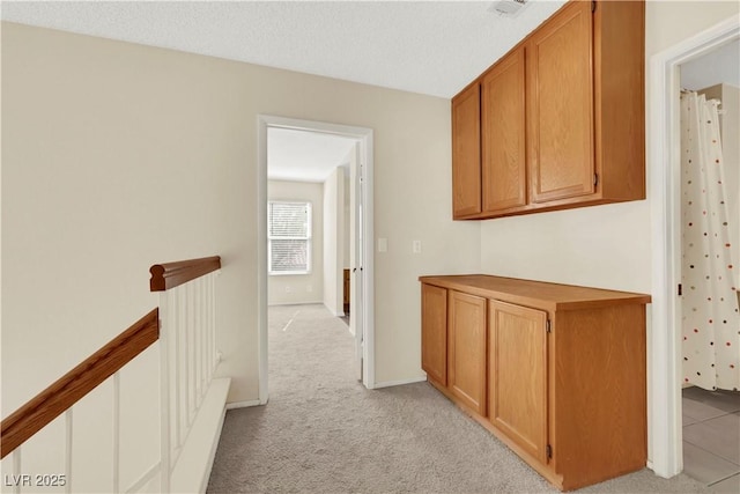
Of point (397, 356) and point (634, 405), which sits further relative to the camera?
point (397, 356)

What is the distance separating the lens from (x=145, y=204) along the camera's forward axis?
6.97ft

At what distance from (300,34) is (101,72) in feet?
4.40

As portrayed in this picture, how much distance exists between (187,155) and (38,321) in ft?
4.52

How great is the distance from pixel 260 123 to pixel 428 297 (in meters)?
1.94

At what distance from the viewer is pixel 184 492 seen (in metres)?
1.29

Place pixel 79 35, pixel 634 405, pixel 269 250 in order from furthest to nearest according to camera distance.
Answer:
pixel 269 250 > pixel 79 35 > pixel 634 405

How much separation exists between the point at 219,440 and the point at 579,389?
6.73 feet

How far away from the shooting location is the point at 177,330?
1418mm

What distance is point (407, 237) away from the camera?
2750 mm

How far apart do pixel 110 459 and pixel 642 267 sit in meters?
3.40

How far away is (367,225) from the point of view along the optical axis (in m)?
2.62

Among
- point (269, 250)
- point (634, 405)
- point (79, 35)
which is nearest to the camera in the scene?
point (634, 405)

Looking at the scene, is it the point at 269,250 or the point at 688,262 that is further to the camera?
the point at 269,250

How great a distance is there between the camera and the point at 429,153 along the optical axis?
2.82 meters

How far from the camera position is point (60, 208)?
78.2 inches

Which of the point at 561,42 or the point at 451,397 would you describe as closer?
the point at 561,42

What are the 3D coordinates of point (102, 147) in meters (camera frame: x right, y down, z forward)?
(-1.76, -0.66, 2.05)

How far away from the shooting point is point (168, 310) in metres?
1.21

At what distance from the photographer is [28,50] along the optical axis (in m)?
1.94

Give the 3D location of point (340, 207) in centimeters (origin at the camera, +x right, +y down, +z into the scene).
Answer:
(-50, -67, 530)

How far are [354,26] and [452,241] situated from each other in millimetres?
1832

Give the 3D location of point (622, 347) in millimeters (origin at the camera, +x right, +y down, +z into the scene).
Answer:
(1302, 518, 1607)
